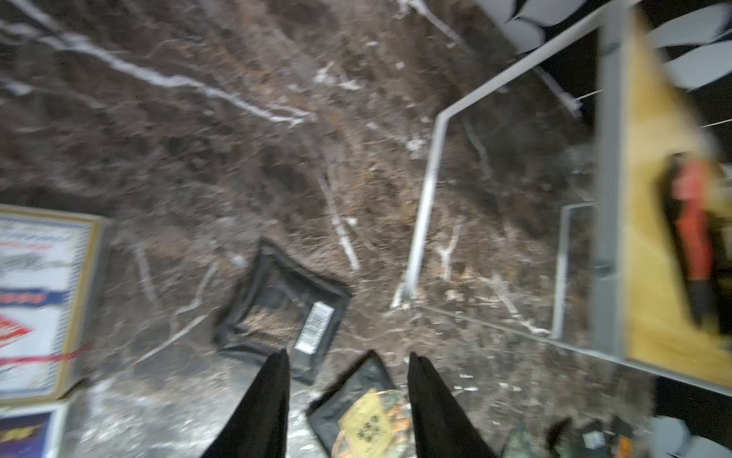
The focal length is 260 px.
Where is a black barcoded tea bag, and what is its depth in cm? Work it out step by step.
Location: (286, 309)
Endpoints: (234, 290), (335, 336)
Apparent size = √((335 − 234)² + (336 − 290)²) = 111 px
True size ≈ 8.7 cm
Distance from the camera = focal length × true size ÷ apparent size = 260 × 8.7 ÷ 111 = 20.4 cm
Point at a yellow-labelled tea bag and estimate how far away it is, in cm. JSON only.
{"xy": [365, 420], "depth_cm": 22.2}
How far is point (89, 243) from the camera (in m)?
0.141
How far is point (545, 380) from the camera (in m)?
0.360
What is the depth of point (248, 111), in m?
0.203
